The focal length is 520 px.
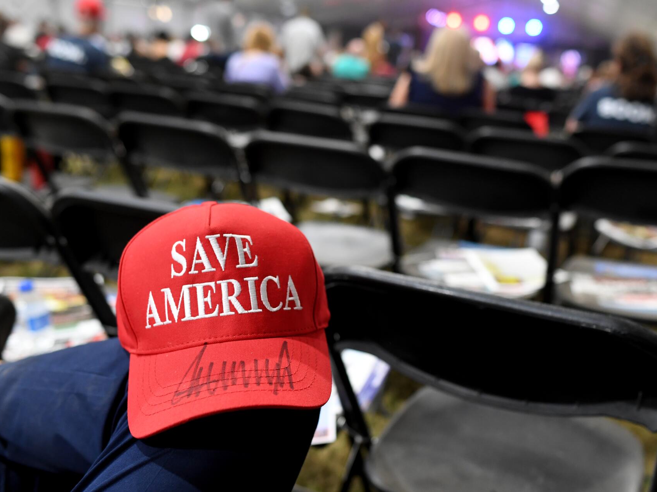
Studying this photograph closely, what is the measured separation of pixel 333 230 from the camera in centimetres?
219

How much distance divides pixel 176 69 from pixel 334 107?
14.1 feet

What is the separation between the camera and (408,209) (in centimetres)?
249

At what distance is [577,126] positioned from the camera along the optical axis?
133 inches

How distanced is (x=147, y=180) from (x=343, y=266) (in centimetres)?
356

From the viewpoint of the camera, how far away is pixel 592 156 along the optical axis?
2436 millimetres

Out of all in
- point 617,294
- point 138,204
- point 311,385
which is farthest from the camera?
point 617,294

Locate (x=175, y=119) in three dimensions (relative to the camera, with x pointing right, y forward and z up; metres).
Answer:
(-0.63, 2.17, 0.52)

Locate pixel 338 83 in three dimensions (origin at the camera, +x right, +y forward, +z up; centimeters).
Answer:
(12, 592, 185)

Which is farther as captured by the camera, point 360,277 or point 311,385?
point 360,277

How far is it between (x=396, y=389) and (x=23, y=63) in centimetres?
686

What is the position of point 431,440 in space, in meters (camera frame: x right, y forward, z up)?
(0.21, 1.06, -0.40)

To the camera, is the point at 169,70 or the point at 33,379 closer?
the point at 33,379

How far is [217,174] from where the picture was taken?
7.15 ft

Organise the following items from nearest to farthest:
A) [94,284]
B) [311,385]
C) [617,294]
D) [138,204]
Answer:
[311,385], [138,204], [94,284], [617,294]

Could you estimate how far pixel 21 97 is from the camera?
3.45 m

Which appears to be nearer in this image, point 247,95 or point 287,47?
point 247,95

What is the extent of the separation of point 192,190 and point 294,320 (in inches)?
141

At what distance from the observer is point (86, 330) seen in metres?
1.57

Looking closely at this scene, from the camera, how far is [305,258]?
641 mm

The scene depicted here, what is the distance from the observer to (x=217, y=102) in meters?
3.09

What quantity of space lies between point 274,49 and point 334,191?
325cm

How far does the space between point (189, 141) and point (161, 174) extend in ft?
8.61
